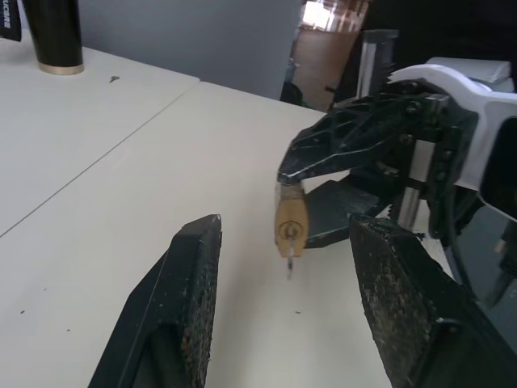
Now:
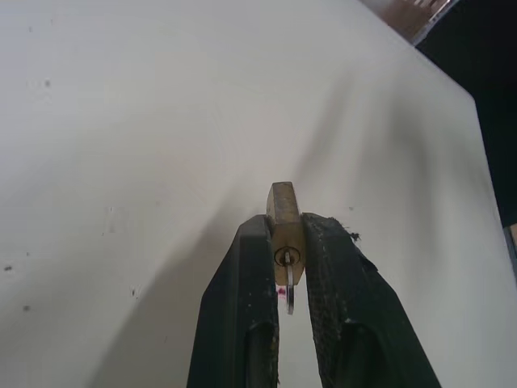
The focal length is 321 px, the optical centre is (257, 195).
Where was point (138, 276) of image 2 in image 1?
out of view
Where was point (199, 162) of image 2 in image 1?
hidden
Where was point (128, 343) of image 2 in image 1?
out of view
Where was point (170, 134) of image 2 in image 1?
hidden
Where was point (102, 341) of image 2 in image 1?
out of view
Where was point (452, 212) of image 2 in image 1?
hidden
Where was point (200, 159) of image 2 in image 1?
hidden
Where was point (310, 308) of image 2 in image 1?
on the gripper
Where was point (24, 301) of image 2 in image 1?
out of view
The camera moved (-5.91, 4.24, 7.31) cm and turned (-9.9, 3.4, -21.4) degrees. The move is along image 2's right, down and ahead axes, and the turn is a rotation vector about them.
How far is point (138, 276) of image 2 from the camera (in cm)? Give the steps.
Match in image 1: out of view, so can't triangulate
Estimated depth ≈ 11.3 cm
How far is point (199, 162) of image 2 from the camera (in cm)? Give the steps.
Match in image 1: hidden, so can't triangulate
Estimated depth ≈ 15.5 cm
